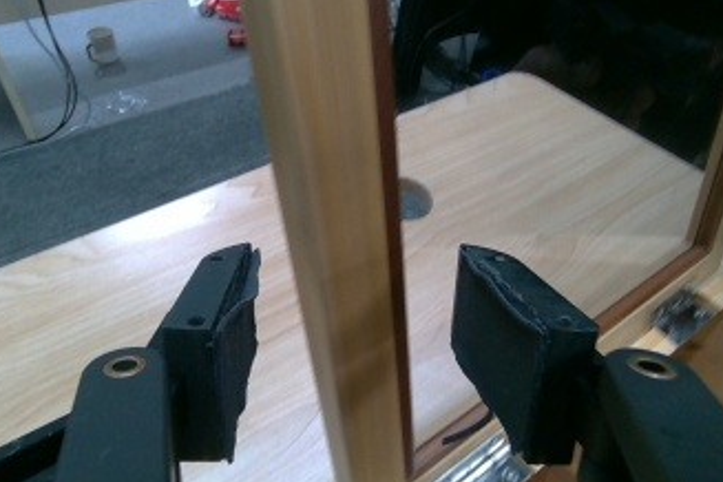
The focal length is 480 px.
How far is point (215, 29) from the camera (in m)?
1.946
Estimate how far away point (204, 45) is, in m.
1.857
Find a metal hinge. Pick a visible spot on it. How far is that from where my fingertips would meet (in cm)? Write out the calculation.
Where the fingertips would meet: pixel (354, 288), depth ~ 11.4 cm
Metal hinge: pixel (679, 317), depth ~ 22.1 cm
Forward = object depth - fingertip depth = 22.1 - 11.4 = 10.7 cm
Right of the fingertips ~ 16.0 cm
Down from the fingertips ~ 2.1 cm
Distance = sqrt(forward**2 + right**2 + down**2) = sqrt(10.7**2 + 16.0**2 + 2.1**2) = 19.4 cm
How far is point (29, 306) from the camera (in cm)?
28.9
